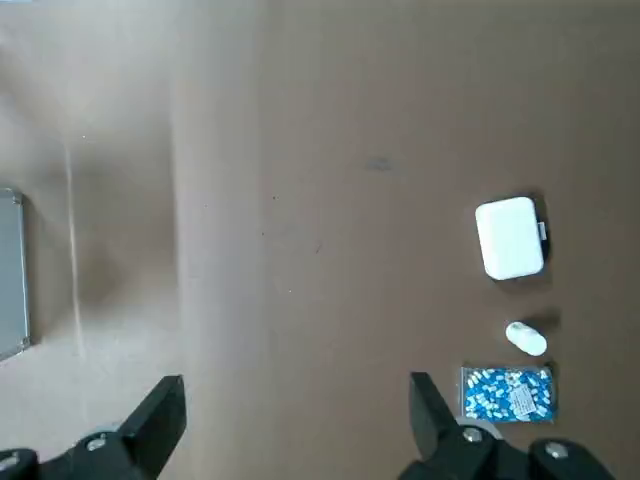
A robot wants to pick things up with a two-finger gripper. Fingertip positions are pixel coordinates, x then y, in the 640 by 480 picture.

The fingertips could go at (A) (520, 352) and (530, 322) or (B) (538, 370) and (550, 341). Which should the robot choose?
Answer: A

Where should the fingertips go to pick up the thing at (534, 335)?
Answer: [[514, 353], [535, 322]]

